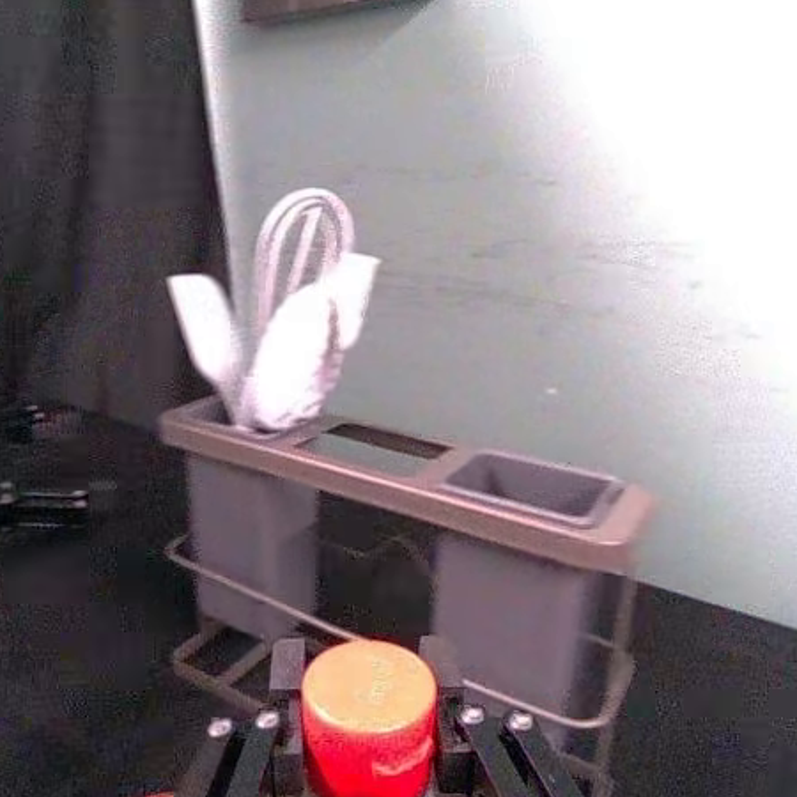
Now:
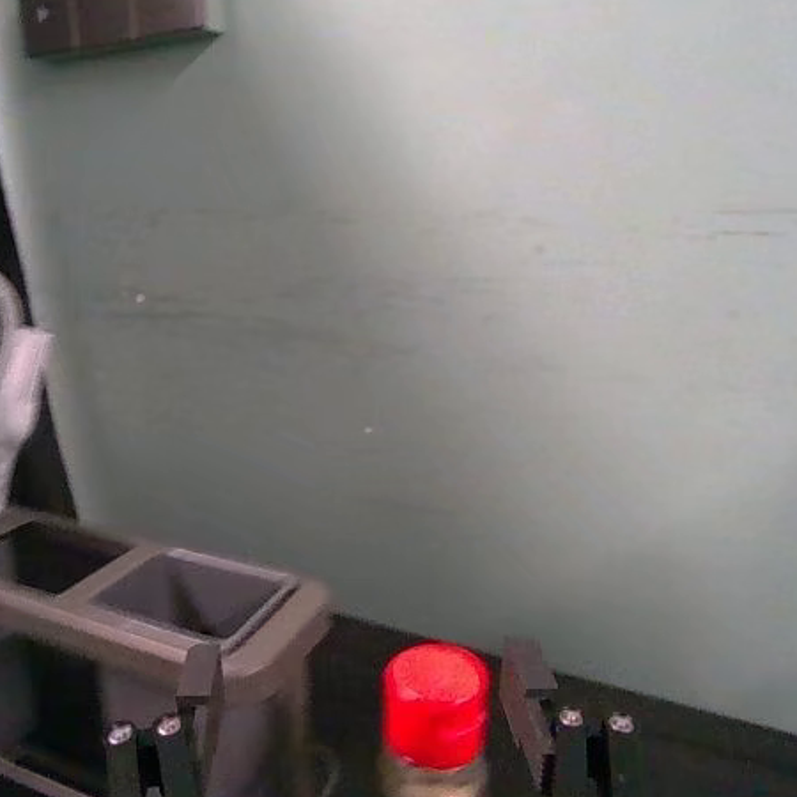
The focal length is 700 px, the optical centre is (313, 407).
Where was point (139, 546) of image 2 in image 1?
[455, 447]
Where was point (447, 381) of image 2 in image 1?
[641, 347]
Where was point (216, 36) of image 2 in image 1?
out of view
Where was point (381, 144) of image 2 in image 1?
[596, 106]
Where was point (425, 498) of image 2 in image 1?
[605, 462]
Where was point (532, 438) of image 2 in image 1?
[729, 408]
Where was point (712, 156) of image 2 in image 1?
out of view
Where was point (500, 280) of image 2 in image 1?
[711, 246]
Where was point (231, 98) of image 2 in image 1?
[440, 59]
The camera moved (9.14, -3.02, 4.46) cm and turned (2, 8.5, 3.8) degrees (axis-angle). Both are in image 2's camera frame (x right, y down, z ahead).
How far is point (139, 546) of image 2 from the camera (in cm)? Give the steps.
In image 1: (455, 447)
Lens distortion: small
Without the rotation = (455, 447) rotated by (-2, -8.5, -3.8) degrees = (353, 465)
Parallax in x = 353 - 139 = 214 px
Pixels from centre = 353 - 313 = 40 px
Depth = (focal length × move right - pixels from centre × move ahead) / parallax = (700 × 9.14 - 40 × 4.46) / 214 = (6398 - 178.4) / 214 = 6219.6 / 214 = 29.1 cm
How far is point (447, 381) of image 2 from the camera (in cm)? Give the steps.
In image 1: (641, 347)
Lens distortion: small
Without the rotation = (641, 347) rotated by (-2, -8.5, -3.8) degrees = (518, 357)
Parallax in x = 518 - 447 = 71 px
Pixels from centre = 518 - 313 = 205 px
Depth = (focal length × move right - pixels from centre × move ahead) / parallax = (700 × 9.14 - 205 × 4.46) / 71 = (6398 - 914.3) / 71 = 5483.7 / 71 = 77.2 cm
